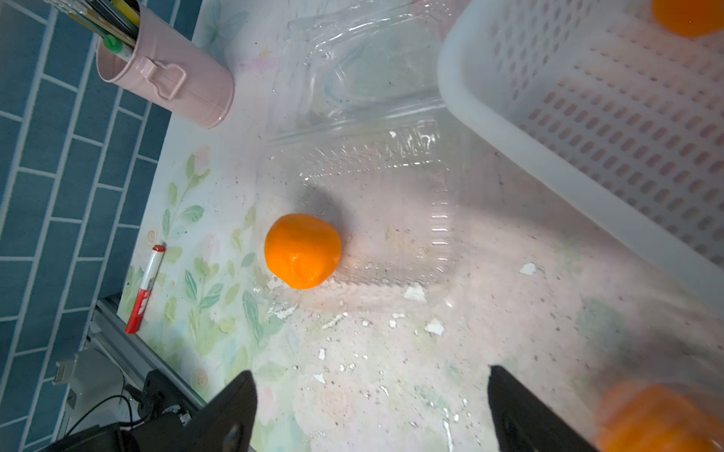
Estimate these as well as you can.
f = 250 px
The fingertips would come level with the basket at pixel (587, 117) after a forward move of 17 cm.
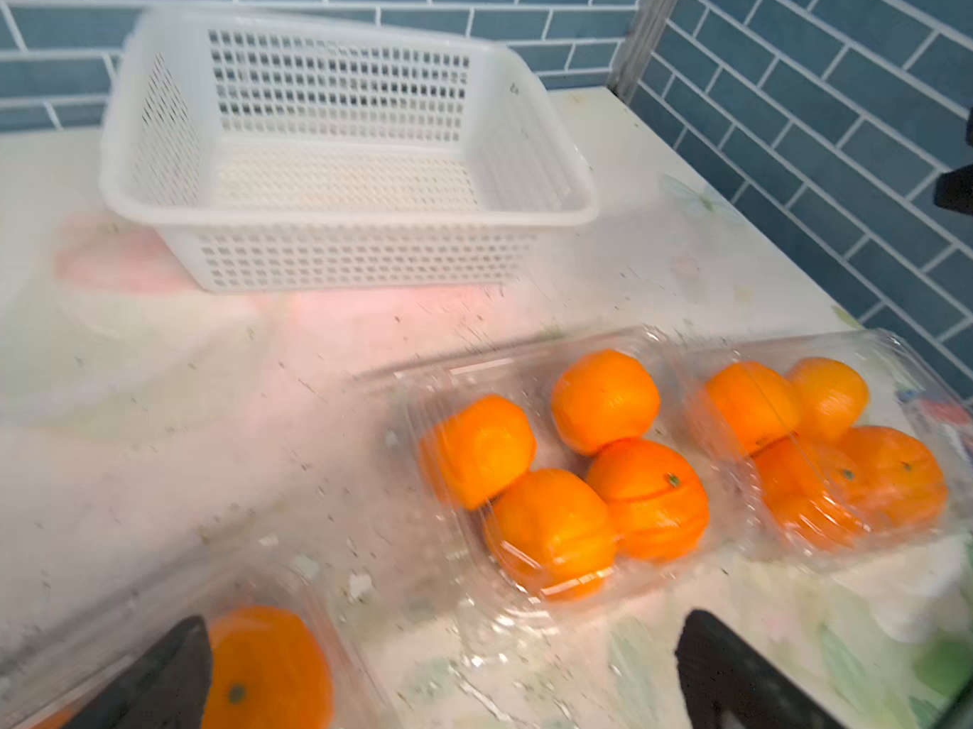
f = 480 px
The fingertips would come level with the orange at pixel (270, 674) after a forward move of 6 cm.
